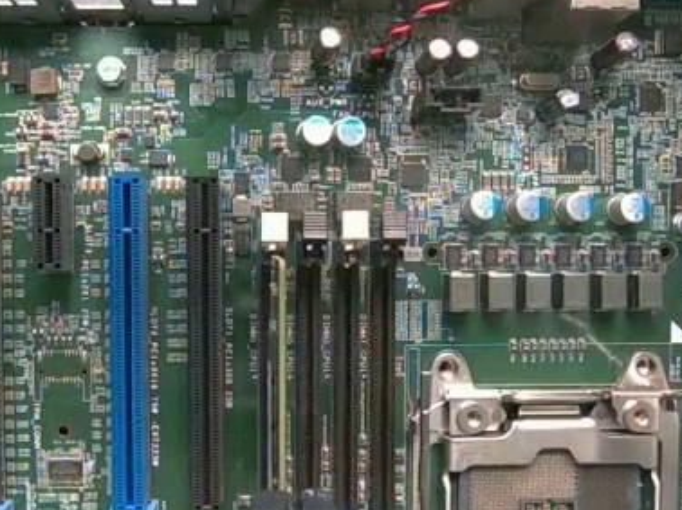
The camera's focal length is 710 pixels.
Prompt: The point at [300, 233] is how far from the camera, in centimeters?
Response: 18.8 cm from the camera.

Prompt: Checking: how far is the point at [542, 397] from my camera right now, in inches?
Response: It's about 8.0 in away.

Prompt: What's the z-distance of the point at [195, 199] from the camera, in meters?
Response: The depth is 0.186 m.

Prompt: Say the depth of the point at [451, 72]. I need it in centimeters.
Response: I'd say 20.1 cm.

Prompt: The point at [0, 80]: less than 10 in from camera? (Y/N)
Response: Y

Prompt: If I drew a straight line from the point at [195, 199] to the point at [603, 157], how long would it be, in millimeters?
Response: Approximately 115 mm.

